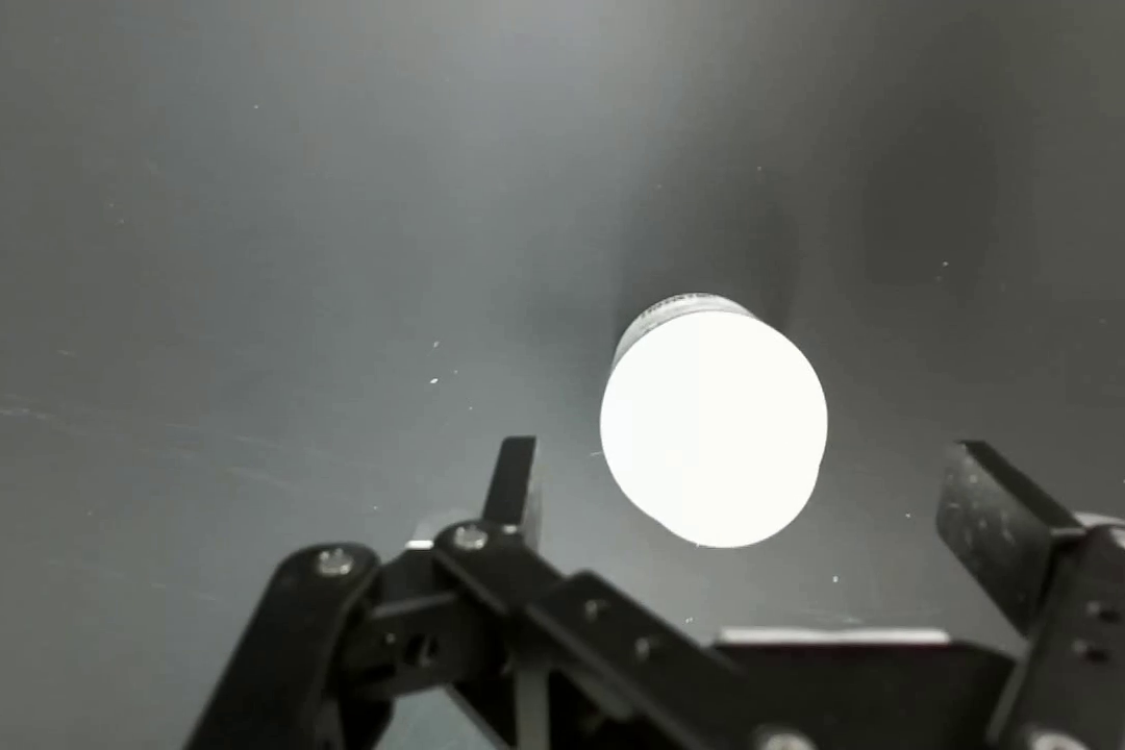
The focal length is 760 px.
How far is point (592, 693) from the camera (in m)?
0.084
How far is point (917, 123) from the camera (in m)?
0.243
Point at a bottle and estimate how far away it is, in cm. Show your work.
Pixel: (715, 427)
Opposite edges: (648, 515), (775, 330)
Size in the image = √((775 − 648)² + (515 − 330)²) = 224 px
Physical size ≈ 5.2 cm
Distance from the camera = focal length × physical size ÷ size in the image = 760 × 5.2 ÷ 224 = 17.6 cm
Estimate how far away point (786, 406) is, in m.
0.172
